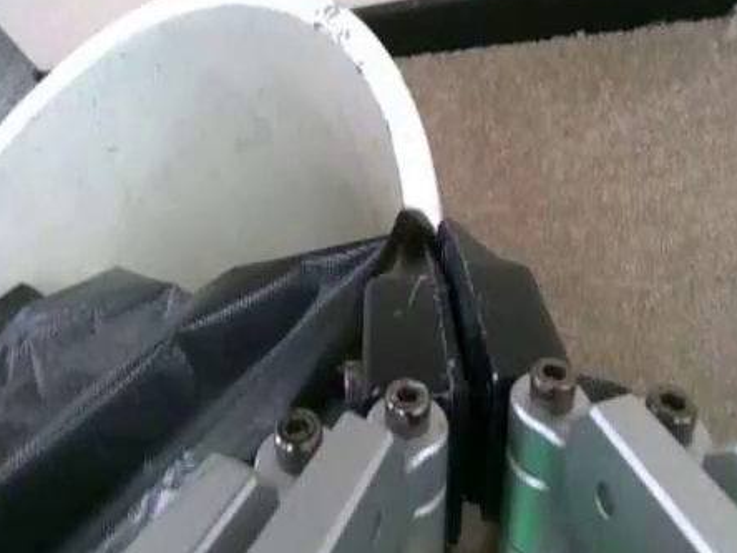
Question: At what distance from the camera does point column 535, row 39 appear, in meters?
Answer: Point column 535, row 39 sits 0.496 meters from the camera.

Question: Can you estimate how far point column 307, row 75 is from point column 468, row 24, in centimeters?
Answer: The vector from point column 468, row 24 to point column 307, row 75 has a length of 32.7 centimeters.

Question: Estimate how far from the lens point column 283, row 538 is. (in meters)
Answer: Measured from the camera, point column 283, row 538 is 0.065 meters away.

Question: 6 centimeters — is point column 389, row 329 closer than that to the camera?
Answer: no

